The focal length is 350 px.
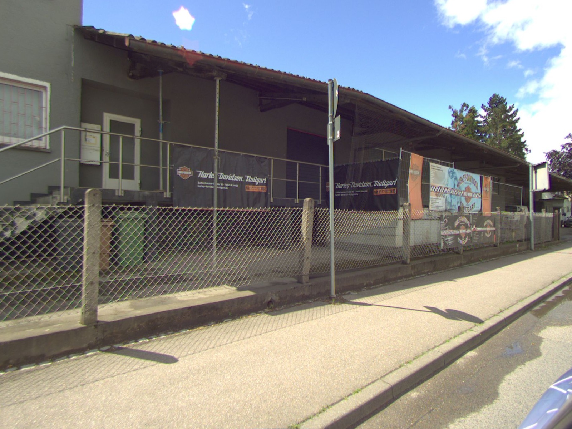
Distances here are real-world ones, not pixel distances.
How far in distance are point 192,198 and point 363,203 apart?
15.9 feet

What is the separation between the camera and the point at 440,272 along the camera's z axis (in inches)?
322

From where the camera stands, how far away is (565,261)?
10656mm

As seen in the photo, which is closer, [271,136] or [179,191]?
[179,191]

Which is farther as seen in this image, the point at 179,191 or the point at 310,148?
the point at 310,148

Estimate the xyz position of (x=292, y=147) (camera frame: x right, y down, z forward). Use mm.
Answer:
(242, -2361, 12947)

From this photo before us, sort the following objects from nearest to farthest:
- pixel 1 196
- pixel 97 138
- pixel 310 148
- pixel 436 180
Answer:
pixel 1 196 → pixel 97 138 → pixel 436 180 → pixel 310 148

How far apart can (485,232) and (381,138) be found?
704 cm

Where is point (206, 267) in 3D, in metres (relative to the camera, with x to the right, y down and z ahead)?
(-1.59, 1.02, 7.08)

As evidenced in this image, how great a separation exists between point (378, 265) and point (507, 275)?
2867 mm

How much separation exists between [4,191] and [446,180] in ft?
38.0

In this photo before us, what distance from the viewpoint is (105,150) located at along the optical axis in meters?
8.76

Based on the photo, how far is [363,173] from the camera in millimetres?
10226

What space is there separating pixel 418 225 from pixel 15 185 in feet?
32.4

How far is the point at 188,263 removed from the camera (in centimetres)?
746

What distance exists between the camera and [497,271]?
834 centimetres

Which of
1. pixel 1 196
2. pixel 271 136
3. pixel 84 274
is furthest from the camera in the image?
pixel 271 136

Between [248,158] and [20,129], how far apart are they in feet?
16.4

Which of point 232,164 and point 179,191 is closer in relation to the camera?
point 179,191

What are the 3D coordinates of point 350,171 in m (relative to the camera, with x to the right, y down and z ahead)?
(1.86, -1.21, 10.29)

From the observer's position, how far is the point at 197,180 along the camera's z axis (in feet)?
26.5

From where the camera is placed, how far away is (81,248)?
21.1ft

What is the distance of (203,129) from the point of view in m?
10.1
